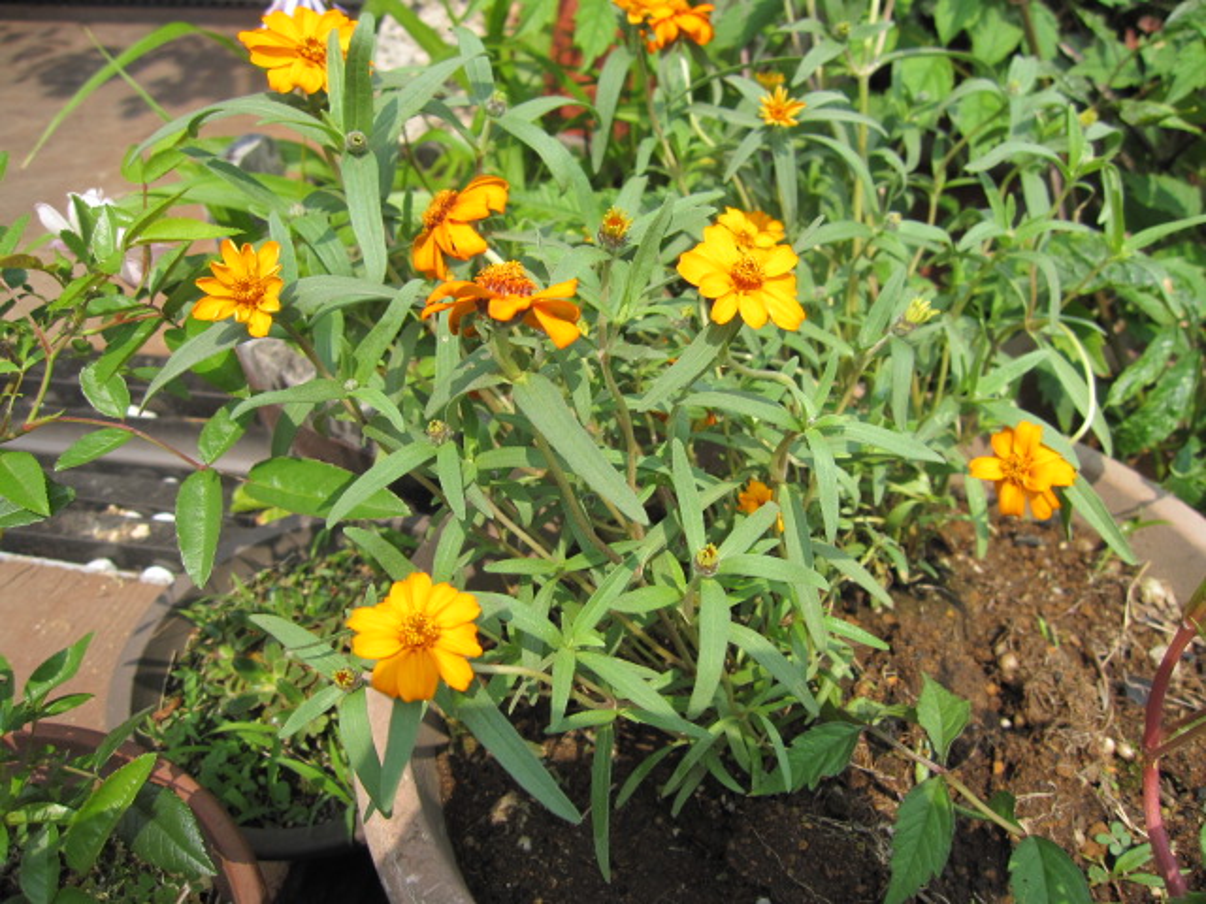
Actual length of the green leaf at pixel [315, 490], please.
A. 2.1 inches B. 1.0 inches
A.
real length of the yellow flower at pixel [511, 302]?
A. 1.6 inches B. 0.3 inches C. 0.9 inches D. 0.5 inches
A.
